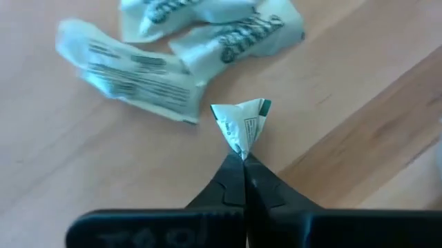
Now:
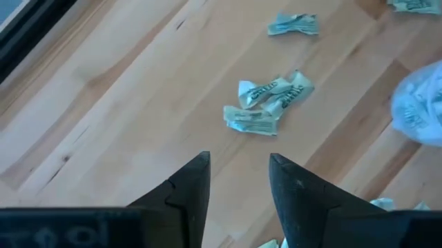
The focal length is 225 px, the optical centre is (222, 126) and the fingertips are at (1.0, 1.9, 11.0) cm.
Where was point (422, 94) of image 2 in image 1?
out of view
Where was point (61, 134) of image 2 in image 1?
out of view
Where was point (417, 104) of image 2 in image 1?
out of view
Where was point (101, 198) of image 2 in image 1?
out of view
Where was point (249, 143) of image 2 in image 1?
[125, 130]
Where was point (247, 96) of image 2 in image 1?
[143, 14]
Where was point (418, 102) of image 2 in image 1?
out of view
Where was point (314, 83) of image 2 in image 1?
[308, 25]
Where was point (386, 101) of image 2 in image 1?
[435, 101]
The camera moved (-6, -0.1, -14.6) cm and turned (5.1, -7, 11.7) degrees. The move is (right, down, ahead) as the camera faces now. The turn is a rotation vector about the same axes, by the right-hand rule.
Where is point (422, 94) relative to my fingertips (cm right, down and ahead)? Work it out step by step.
In image 1: out of view, so can't triangulate
Estimated depth ≈ 19.5 cm
Right of the camera ≈ 17.6 cm
Down from the camera ≈ -2.8 cm
Offset = (right, down, depth) - fingertips = (17.6, -2.8, 19.5) - (1.0, 1.9, 11.0) = (16.6, -4.7, 8.5) cm
Would closing now pinch that exact spot? no
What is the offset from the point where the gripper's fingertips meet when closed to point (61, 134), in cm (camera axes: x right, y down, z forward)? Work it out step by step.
In image 1: out of view, so can't triangulate
Estimated depth ≈ 25.0 cm
Right of the camera ≈ -18.1 cm
Down from the camera ≈ 1.0 cm
Offset = (right, down, depth) - fingertips = (-18.1, 1.0, 25.0) - (1.0, 1.9, 11.0) = (-19.1, -0.9, 14.0) cm
Would closing now pinch that exact spot? no
